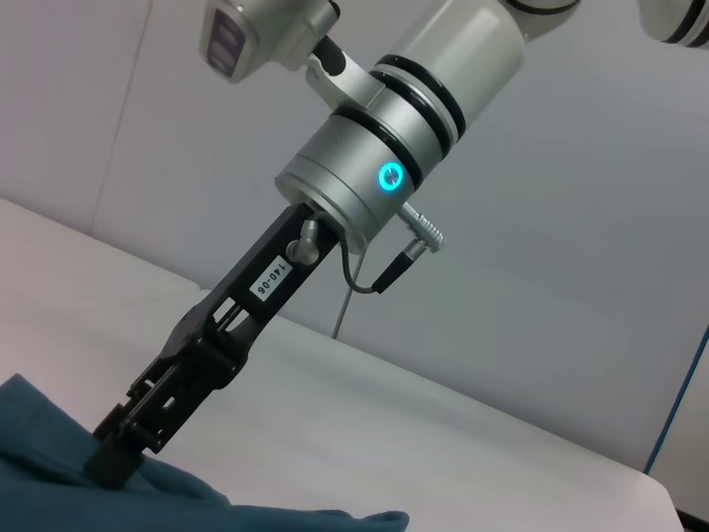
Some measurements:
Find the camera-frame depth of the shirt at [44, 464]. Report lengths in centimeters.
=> The depth is 36.4 centimeters.
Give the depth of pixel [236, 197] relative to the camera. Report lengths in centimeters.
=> Depth: 91.0 centimeters.
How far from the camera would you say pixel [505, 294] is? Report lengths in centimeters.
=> About 82.6 centimeters from the camera.
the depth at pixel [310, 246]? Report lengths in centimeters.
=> Roughly 35.9 centimeters from the viewpoint.
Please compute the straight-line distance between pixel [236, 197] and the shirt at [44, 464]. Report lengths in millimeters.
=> Best guess: 582 millimeters.
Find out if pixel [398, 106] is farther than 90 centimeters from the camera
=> nope
